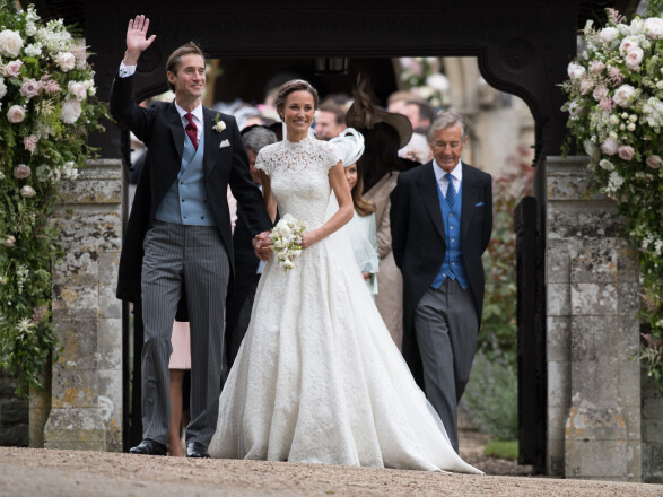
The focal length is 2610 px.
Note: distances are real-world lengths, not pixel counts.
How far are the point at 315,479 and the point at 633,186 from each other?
5.73 m

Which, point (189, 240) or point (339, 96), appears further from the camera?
point (339, 96)

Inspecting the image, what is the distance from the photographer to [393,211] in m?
16.2

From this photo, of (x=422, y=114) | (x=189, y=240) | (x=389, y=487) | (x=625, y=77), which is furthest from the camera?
(x=422, y=114)

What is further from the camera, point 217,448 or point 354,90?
point 354,90

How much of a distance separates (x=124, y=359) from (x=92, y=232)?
0.86 meters

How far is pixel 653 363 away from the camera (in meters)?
16.4

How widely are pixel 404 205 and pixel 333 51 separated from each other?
150 centimetres

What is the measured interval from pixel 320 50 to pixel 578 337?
2.49 m

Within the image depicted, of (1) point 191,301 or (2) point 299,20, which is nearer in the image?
(1) point 191,301

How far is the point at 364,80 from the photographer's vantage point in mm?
17936

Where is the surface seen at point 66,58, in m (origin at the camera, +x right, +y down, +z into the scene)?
(-1.54, -1.11, 15.21)

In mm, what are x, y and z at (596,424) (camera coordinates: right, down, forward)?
(1659, 1098, 16319)

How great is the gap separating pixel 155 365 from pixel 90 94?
9.86 feet

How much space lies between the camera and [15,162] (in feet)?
51.4

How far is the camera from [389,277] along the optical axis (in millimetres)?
17154

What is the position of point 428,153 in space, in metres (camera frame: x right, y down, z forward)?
(0.83, -0.82, 22.31)

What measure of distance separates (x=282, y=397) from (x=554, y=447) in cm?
378

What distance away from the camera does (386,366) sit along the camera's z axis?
13.7 meters

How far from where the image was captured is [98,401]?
52.8ft

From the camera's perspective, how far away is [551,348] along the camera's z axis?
16.7 meters

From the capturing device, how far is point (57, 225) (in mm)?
16276

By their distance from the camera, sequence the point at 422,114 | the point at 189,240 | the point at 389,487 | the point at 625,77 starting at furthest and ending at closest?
the point at 422,114, the point at 625,77, the point at 189,240, the point at 389,487
